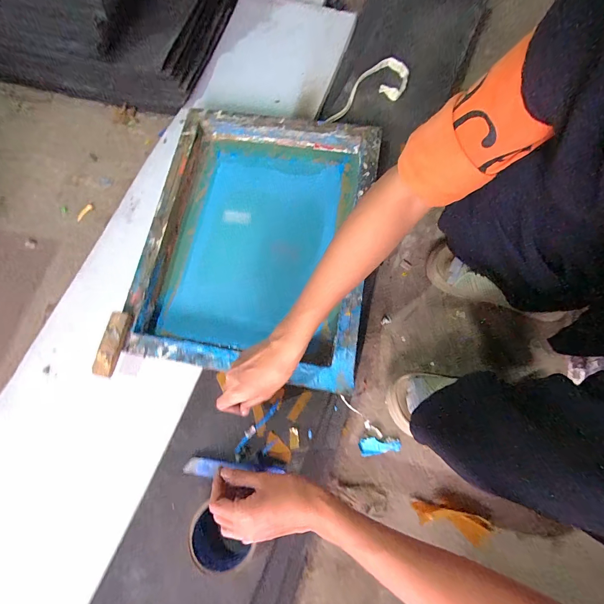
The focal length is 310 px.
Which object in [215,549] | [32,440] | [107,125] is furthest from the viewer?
[107,125]

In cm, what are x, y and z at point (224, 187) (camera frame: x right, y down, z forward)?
(-14.4, -21.3, 57.8)

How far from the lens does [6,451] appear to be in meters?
0.459

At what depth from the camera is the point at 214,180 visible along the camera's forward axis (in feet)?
1.906

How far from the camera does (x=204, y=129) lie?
22.65 inches

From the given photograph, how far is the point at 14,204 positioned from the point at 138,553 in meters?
0.682

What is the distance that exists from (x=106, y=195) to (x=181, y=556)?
0.635 m

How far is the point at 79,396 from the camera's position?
48.6cm

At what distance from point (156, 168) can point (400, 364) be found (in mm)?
587

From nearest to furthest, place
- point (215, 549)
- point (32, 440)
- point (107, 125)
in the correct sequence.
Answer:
point (215, 549) → point (32, 440) → point (107, 125)

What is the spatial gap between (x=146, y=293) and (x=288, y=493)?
13.87 inches

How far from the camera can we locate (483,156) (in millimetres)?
238

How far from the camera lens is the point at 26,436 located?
467mm

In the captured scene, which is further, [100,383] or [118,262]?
[118,262]

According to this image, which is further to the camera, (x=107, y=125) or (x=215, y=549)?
(x=107, y=125)

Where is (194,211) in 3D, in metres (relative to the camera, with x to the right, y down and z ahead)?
(-0.194, -0.164, 0.558)

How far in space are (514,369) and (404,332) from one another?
0.195 m

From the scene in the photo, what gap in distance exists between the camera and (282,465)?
1.436 ft

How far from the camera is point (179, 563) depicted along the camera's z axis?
40.4 cm

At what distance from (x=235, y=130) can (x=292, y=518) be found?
61.4 cm

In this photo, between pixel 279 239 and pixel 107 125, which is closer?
pixel 279 239

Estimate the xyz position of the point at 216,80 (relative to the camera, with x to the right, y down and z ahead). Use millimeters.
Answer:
(-193, -499, 698)

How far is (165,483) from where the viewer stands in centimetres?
43.2
